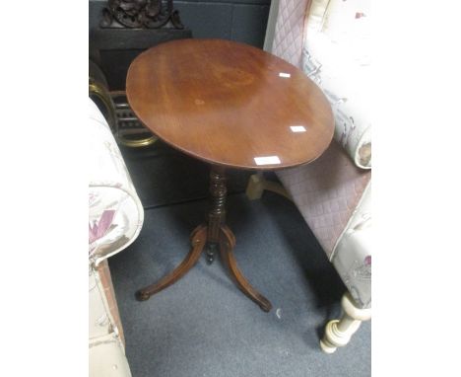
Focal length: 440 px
Q: Estimate the actual length of the mahogany tripod table at (227, 126).
(A) 7.1 meters
(B) 1.6 meters
(C) 3.4 meters
(D) 0.8 meters
A: D
Q: Quick check: the mahogany tripod table at (227, 126) wider than 1.3 meters?
(A) No
(B) Yes
A: A
